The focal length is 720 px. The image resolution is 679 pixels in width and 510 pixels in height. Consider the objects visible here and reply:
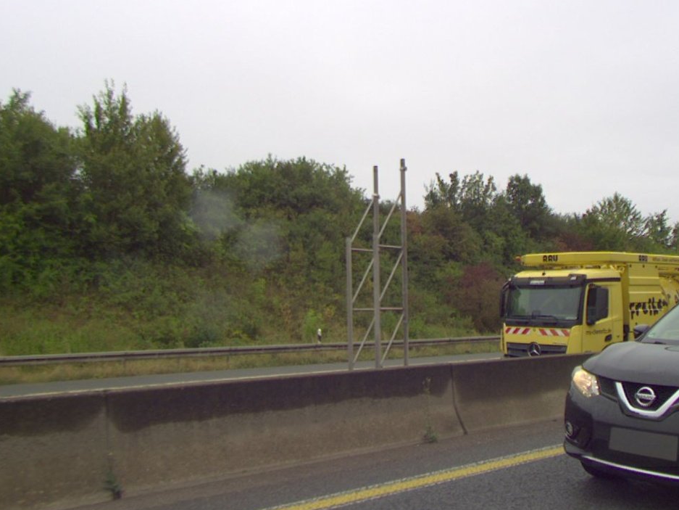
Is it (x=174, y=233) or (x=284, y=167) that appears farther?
(x=284, y=167)

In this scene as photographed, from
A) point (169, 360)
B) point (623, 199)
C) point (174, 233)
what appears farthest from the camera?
point (623, 199)

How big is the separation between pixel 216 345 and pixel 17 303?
836 centimetres

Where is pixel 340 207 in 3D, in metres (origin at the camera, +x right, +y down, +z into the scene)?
(0.13, -2.88, 45.59)

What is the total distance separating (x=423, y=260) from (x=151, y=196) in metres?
18.0

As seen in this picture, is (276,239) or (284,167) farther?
(284,167)

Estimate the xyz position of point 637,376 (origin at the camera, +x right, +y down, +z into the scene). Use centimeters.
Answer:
(217, 85, 514)

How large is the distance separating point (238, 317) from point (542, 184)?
32244 millimetres

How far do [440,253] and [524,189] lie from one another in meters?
15.0

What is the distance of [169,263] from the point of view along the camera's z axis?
1404 inches

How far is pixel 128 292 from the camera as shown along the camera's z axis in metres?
31.0

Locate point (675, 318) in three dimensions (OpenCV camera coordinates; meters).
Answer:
(3.08, 0.56, 6.48)

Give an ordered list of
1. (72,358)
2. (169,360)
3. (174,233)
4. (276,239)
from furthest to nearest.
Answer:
(276,239)
(174,233)
(169,360)
(72,358)

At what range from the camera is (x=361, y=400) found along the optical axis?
7.19 metres

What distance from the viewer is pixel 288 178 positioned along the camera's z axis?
45.1m

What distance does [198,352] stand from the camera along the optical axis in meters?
25.8

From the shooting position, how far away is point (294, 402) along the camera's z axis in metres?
6.65

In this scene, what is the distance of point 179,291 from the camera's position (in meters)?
33.3

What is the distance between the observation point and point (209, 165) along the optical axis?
139 ft

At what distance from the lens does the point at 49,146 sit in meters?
31.5

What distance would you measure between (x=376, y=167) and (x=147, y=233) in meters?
24.8

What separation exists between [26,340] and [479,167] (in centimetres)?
3623

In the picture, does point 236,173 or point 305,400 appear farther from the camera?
point 236,173
